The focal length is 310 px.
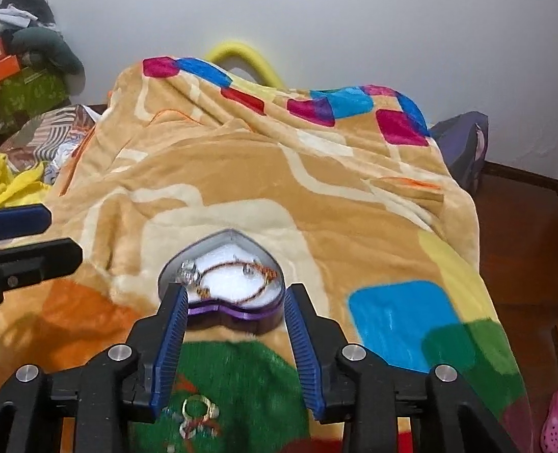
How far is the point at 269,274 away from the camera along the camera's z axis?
0.848ft

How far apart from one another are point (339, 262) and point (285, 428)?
0.541 feet

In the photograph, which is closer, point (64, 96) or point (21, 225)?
point (21, 225)

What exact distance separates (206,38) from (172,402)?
58.35 inches

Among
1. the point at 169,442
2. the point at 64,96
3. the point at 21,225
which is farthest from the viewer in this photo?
the point at 64,96

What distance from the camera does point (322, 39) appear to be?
1209 mm

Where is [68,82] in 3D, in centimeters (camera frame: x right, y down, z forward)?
(-123.2, -86.8, 142.8)

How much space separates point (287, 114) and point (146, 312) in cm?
56.4

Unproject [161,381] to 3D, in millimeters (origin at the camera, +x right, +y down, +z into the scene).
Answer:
(-29, 40, 69)

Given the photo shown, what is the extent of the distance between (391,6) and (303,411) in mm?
1446

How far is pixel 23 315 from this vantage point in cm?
18.1

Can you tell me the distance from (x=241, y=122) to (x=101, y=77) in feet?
4.674

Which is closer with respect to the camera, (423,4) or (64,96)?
(423,4)

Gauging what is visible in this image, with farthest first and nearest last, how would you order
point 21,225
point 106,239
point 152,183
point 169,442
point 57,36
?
point 57,36
point 152,183
point 106,239
point 169,442
point 21,225

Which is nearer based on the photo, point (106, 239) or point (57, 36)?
point (106, 239)

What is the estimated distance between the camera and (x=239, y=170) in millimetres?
373

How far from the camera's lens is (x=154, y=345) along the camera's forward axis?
7.9 centimetres

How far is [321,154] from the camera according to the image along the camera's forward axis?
22.25 inches

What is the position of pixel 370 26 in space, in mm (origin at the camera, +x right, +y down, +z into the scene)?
(431, -855, 1133)

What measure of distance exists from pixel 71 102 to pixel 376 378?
210.2 cm

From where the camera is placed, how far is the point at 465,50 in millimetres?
1110

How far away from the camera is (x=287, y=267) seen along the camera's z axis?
29.7 cm

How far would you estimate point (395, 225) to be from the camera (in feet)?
1.131
